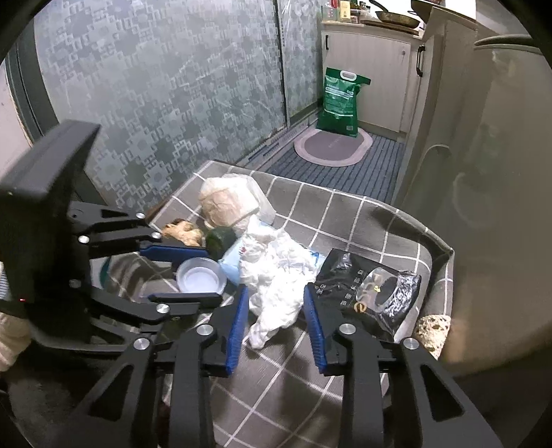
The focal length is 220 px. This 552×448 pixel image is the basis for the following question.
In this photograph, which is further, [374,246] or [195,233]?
[195,233]

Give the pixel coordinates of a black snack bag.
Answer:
[367, 287]

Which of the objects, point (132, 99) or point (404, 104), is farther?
point (404, 104)

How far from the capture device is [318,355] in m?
0.070

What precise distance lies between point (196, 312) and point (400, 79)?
136.6 cm

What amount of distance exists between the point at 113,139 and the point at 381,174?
1.070 metres

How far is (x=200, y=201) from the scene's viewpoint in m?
0.209

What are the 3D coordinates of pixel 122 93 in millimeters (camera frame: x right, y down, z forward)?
(-370, -320, 349)

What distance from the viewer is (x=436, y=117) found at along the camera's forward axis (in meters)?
0.310

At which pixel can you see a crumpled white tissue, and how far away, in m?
[276,276], 0.136 m

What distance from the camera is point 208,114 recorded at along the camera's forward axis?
2.042 feet

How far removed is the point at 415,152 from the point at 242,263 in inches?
18.59

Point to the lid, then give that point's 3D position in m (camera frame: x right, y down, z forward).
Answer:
(200, 276), at (-0.062, 0.043, 0.166)

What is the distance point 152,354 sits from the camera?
0.059 m

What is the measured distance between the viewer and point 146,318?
3.97 inches

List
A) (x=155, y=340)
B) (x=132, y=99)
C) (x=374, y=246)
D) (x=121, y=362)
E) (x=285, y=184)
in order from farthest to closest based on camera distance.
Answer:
1. (x=132, y=99)
2. (x=285, y=184)
3. (x=374, y=246)
4. (x=155, y=340)
5. (x=121, y=362)

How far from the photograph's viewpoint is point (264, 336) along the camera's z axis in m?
0.116

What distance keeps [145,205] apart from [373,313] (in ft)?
2.096

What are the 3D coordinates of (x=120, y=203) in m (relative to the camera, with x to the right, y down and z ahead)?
(-0.424, -0.062, 0.475)

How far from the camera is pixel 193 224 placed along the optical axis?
0.223 m
